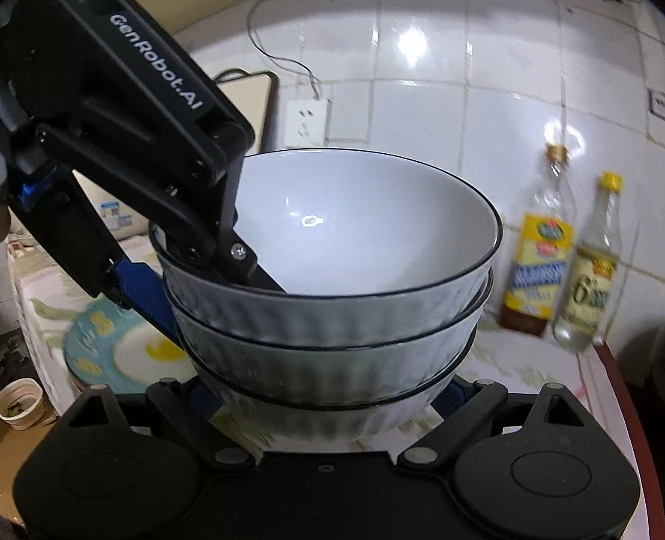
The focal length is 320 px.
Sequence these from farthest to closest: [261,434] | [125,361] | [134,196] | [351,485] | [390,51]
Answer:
[390,51], [125,361], [261,434], [134,196], [351,485]

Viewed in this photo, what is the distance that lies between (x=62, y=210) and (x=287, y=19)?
0.630 metres

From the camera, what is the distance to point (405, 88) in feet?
1.456

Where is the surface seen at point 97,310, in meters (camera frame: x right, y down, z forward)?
(-0.232, 0.035, 0.251)

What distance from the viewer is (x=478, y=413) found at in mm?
69

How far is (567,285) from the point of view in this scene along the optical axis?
36.0 cm

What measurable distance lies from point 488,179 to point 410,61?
0.228 meters

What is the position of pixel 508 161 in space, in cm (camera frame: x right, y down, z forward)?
(25.7, -16.3, 39.8)

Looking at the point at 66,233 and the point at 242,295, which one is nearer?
the point at 242,295

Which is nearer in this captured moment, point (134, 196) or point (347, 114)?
point (134, 196)

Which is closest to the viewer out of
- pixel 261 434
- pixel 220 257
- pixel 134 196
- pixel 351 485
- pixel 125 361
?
pixel 351 485

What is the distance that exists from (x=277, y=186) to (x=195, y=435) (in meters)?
0.111

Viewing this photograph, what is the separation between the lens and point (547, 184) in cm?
34.7

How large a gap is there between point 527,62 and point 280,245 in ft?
1.570

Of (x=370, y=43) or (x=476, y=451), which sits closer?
(x=476, y=451)

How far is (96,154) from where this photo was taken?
6.2 cm

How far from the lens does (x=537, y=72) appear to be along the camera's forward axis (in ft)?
1.094

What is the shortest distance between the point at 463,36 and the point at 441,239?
0.461m

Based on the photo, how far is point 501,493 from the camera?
0.040 meters

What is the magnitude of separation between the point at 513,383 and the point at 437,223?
0.247 metres

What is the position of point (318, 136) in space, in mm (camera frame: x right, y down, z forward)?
(-24, -238, 534)

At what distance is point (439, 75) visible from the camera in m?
0.412

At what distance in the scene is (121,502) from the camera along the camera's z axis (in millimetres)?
34
